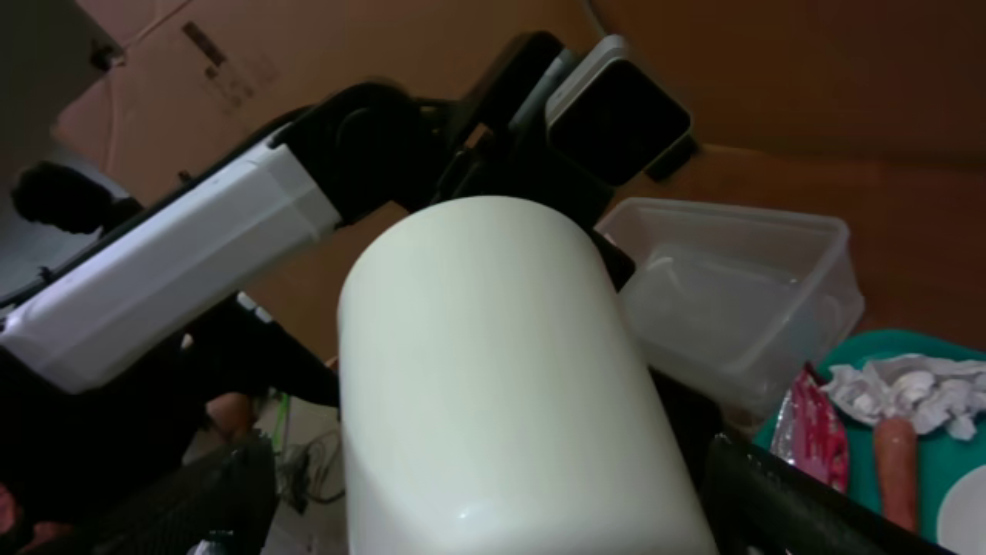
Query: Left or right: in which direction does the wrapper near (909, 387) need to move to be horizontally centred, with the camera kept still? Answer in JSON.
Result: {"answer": "left"}
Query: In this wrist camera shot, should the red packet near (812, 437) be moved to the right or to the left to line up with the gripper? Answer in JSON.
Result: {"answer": "left"}
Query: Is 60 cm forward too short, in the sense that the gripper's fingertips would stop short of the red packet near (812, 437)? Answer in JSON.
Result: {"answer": false}
